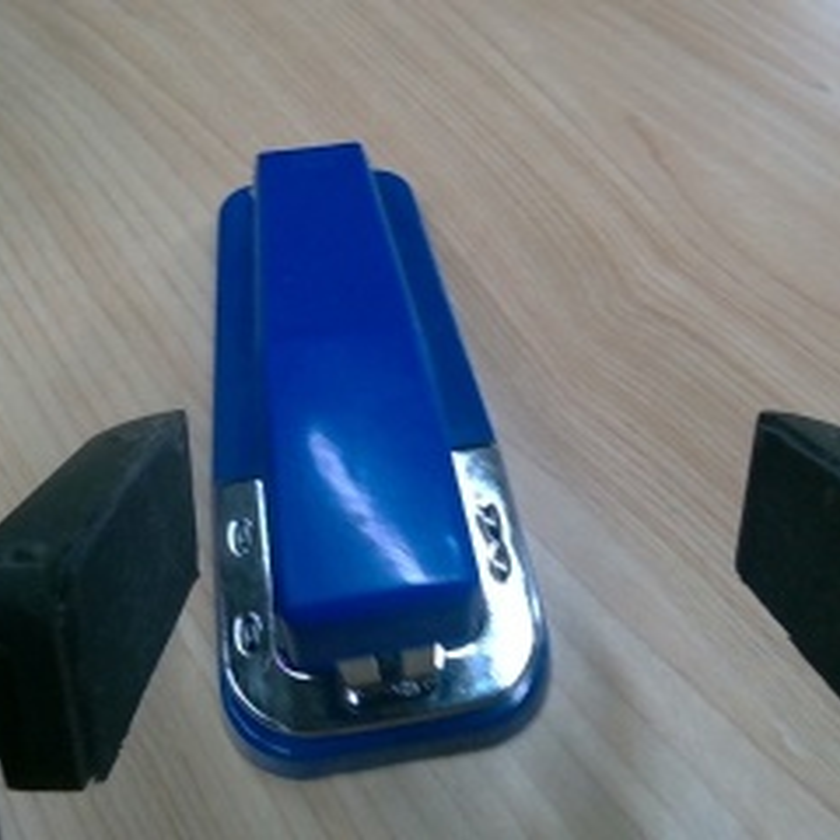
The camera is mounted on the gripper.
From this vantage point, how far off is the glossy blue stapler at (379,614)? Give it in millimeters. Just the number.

107

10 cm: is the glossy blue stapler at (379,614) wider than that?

no

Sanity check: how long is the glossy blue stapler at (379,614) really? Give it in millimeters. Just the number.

117

